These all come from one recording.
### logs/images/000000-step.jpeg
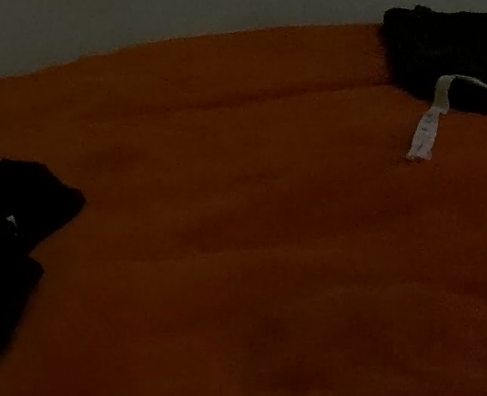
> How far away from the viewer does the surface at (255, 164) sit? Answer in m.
0.676
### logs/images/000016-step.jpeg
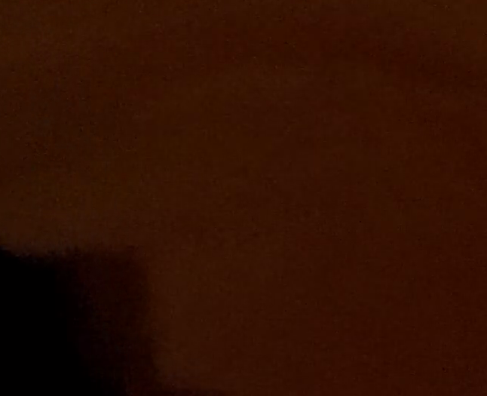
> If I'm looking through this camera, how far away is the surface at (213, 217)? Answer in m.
0.252
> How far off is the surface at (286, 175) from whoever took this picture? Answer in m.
0.264
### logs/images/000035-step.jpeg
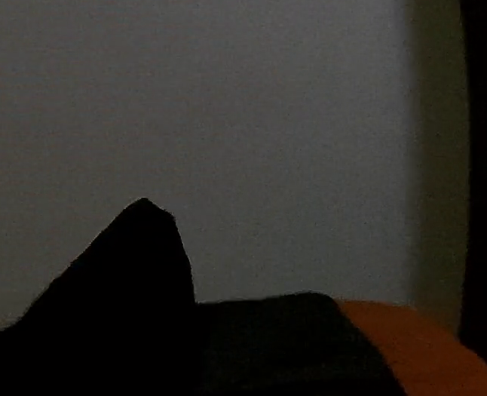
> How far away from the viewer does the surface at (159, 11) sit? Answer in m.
0.924
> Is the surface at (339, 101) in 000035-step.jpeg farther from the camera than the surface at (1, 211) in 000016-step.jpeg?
yes
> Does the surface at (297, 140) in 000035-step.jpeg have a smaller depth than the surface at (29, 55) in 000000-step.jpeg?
yes
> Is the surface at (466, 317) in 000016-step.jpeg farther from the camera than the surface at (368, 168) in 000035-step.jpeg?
no
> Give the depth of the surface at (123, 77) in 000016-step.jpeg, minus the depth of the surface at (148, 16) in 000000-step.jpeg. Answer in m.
-0.847
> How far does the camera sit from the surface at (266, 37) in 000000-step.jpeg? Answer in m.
0.959
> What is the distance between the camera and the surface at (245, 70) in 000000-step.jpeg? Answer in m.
0.876
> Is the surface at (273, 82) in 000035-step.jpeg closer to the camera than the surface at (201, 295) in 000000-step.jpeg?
no
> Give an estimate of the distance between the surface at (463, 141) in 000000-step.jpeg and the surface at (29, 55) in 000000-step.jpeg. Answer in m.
0.922
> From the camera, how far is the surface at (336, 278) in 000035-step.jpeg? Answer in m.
1.045
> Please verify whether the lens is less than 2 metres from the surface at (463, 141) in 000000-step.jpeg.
yes
